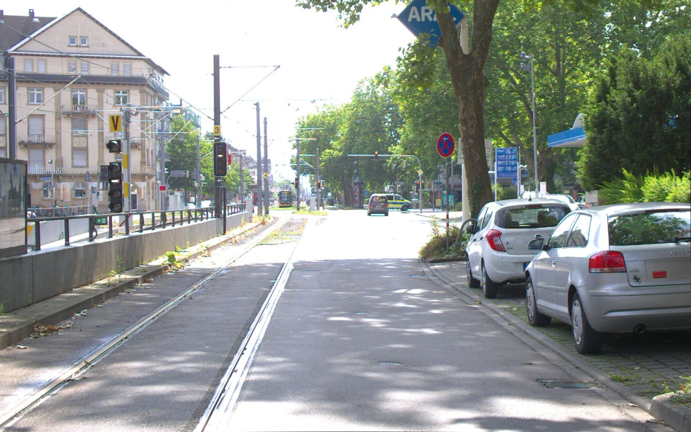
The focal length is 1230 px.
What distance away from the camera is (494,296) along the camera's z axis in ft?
62.2

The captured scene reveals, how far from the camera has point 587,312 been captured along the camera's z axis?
12.1m

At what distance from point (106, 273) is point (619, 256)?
11220mm

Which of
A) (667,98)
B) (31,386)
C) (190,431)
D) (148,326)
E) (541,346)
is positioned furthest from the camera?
(667,98)

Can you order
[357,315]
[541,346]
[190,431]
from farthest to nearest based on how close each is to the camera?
[357,315] > [541,346] > [190,431]

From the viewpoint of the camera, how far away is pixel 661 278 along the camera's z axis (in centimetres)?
1130

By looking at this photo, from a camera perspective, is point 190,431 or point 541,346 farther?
point 541,346

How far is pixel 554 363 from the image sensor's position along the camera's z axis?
11547 mm

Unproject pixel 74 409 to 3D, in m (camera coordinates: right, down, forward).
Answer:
(-1.97, 1.44, 9.07)

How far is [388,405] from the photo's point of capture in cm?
910

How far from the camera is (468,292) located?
2028 centimetres

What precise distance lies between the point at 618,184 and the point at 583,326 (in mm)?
31413

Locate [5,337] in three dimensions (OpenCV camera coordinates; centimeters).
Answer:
(-339, 125, 1239)

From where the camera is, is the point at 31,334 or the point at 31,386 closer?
the point at 31,386

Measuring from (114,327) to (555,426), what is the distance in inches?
306

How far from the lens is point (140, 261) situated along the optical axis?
2436 centimetres

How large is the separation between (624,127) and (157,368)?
1281 inches

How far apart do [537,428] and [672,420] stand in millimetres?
992

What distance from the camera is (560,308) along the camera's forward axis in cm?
1344

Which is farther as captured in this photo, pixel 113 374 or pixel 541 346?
pixel 541 346

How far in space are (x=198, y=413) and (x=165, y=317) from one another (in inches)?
293

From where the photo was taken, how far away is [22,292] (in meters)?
15.0

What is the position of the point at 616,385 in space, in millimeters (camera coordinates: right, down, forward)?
(2261, 1425, 10210)
